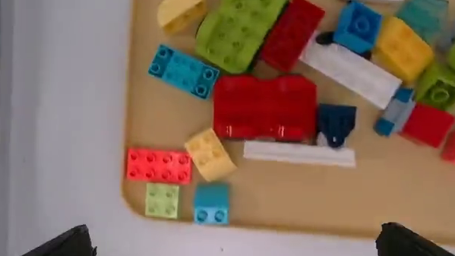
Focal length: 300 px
### Robot, is the studded red block near [159, 165] under 50 cm from your finger tips?
yes

### What's the horizontal offset of the deep yellow block near [403, 48] from the tool tip in this view in cm? No need to be exact.
15 cm right

### Alignment to the pale yellow block near [181, 7], two components please: lateral and vertical. (in cm) No need to be exact.
5 cm left; 6 cm up

### how far to the light orange block near [210, 154] from the fingertips
(in cm) No need to be exact.
~19 cm

